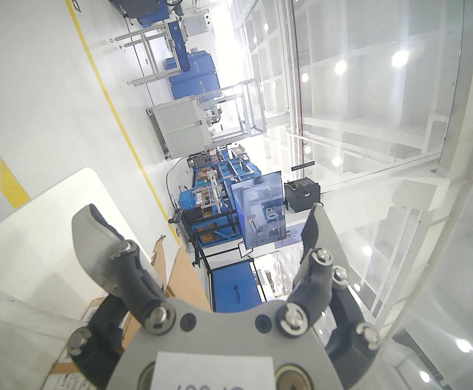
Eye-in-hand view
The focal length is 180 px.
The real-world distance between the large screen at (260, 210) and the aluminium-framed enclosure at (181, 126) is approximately 1.99 m.
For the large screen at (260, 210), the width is 0.78 m.
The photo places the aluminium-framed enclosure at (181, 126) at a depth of 3.04 m.
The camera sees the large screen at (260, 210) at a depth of 2.95 m.
